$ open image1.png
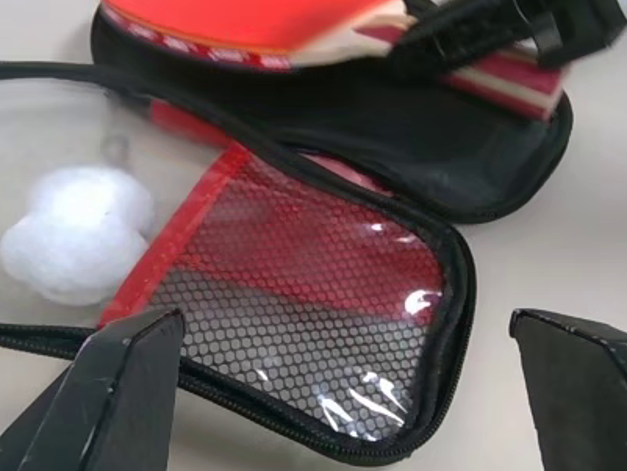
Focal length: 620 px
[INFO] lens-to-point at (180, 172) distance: 0.29 m.
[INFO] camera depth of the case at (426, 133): 0.29 m.
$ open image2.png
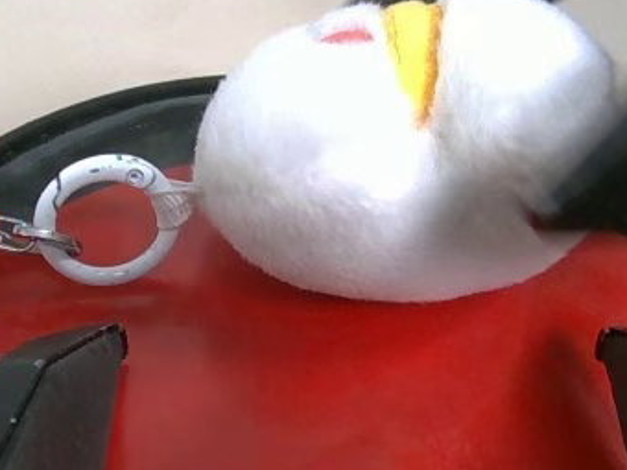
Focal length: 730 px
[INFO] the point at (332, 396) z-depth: 0.10 m.
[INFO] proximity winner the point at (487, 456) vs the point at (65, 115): The point at (487, 456).
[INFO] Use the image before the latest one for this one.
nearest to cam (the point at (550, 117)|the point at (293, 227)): The point at (293, 227).
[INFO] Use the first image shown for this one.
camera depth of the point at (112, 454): 0.06 m.
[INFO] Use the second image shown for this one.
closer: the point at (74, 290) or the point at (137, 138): The point at (74, 290).
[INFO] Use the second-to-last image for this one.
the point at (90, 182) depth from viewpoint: 0.24 m.
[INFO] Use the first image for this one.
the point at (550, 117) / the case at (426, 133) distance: 0.06 m.
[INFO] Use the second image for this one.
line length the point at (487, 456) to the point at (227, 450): 0.04 m.
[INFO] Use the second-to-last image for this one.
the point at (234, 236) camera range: 0.24 m.
